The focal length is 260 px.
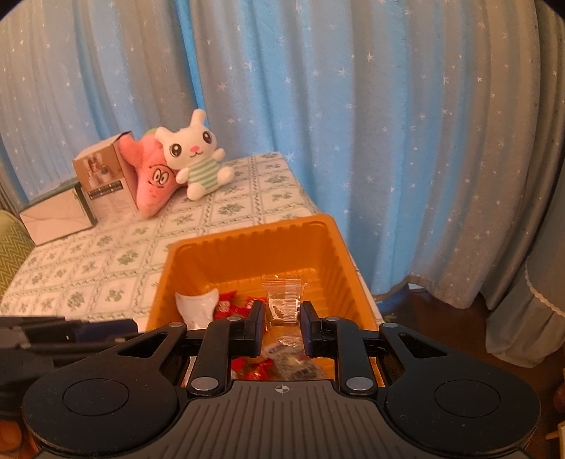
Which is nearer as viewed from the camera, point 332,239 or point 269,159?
point 332,239

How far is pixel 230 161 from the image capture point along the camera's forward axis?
27.85 inches

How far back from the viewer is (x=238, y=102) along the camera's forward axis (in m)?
0.63

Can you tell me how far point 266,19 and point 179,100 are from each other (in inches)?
12.74

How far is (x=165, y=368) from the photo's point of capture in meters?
0.06

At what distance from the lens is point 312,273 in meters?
0.34

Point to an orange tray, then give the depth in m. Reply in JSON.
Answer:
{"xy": [247, 233], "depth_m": 0.327}

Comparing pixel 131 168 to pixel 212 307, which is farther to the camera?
pixel 131 168

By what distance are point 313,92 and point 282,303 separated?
0.68 metres

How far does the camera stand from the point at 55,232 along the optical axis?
532mm

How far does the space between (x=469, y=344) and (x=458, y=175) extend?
2.387 feet

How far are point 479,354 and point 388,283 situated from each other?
1.824 feet

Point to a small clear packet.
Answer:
(284, 300)

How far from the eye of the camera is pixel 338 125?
27.66 inches

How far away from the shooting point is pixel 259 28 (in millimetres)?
515

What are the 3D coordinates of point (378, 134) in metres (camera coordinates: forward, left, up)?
(0.668, -0.273, 0.311)

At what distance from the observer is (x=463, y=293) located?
37.85 inches

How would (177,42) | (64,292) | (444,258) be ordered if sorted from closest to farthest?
(64,292), (177,42), (444,258)

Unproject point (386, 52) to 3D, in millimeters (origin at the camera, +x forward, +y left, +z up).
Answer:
(504, -268, 489)
